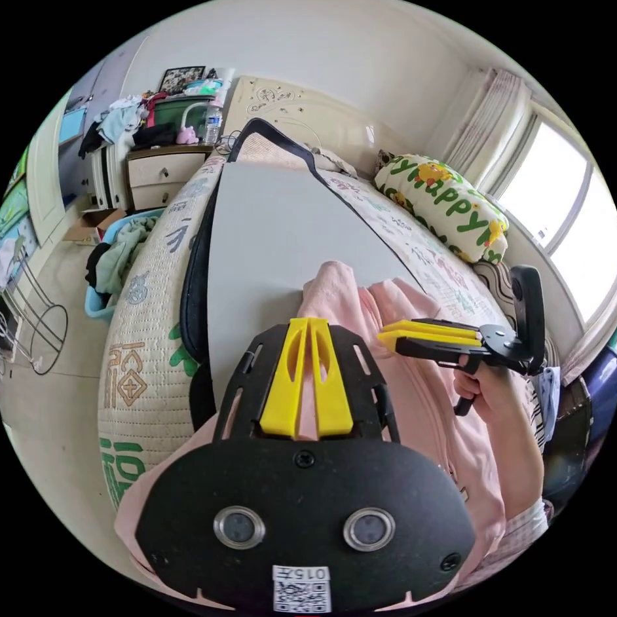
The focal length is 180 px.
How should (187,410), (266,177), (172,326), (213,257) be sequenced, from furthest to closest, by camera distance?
(266,177), (213,257), (172,326), (187,410)

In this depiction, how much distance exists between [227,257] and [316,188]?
63.8cm

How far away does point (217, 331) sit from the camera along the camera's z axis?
0.203 m

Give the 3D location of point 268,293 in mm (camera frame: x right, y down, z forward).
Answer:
(-58, -22, 265)

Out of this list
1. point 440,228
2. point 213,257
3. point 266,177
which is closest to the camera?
point 213,257

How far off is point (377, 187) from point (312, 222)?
1.247 m

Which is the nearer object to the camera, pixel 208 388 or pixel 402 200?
pixel 208 388

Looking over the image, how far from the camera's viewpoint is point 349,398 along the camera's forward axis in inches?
2.68

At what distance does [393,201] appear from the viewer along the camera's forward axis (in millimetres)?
1244

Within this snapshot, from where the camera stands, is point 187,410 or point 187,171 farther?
point 187,171

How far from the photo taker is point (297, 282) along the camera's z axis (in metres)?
0.298

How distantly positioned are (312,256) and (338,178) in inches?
42.64

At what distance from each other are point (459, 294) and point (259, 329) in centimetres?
71.5

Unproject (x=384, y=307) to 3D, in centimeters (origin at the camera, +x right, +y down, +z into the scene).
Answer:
(12.0, -0.2, 27.3)

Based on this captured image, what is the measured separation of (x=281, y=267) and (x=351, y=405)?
27.6 cm

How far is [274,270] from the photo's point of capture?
0.301m

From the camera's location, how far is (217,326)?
0.680 ft

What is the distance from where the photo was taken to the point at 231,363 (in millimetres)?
186

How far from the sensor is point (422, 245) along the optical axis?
0.731 metres

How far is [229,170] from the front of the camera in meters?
0.603

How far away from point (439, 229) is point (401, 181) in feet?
1.556

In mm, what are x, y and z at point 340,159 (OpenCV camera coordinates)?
(247, -1174, 1155)

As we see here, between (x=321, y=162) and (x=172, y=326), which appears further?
(x=321, y=162)
